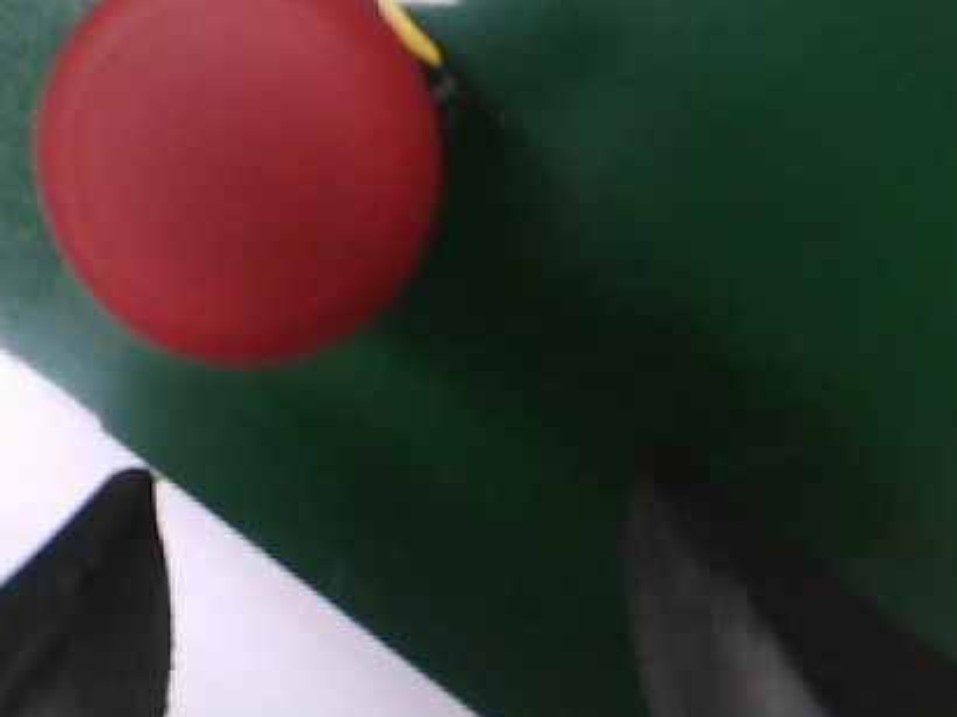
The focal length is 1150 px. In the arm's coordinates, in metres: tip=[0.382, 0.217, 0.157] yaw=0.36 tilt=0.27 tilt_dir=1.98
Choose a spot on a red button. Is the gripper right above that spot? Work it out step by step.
Red button: at (239, 124)
Spot straight below the gripper: (415, 393)
Error right in the picture ~ -0.014 m
Error up in the picture ~ 0.044 m
Picture right, in the arm's axes = (cos(yaw), sin(yaw)) = (cos(0.36), sin(0.36)) = (0.936, 0.352)
Picture up, in the arm's axes = (-sin(yaw), cos(yaw)) = (-0.352, 0.936)
Move = error right * picture right + error up * picture up = -0.014 * (0.936, 0.352) + 0.044 * (-0.352, 0.936) = (-0.029, 0.036) m
New position = tip + move = (0.382, 0.217) + (-0.029, 0.036) = (0.353, 0.253) m
Length of the move = sqrt((-0.029)**2 + 0.036**2) = 0.046 m
Lined up (within 0.02 m)? 0.046 >= 0.02, so no
